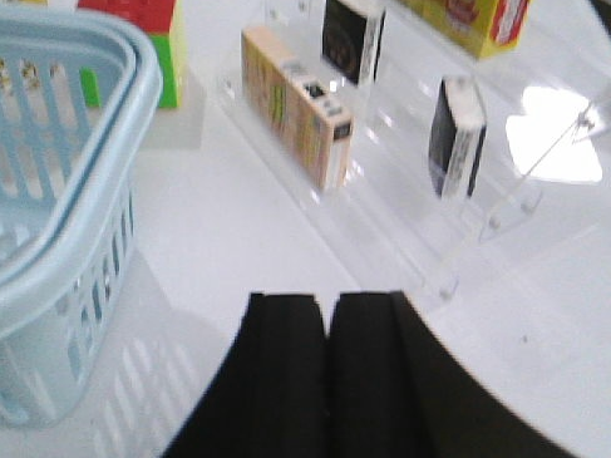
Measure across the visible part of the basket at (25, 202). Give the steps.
Physical size ≈ 25.0 cm
Opposite edges: (39, 8), (39, 426)
Size in pixels = 426 − 8 = 418 px
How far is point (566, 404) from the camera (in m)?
0.43
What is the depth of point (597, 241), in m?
0.53
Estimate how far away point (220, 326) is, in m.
0.45
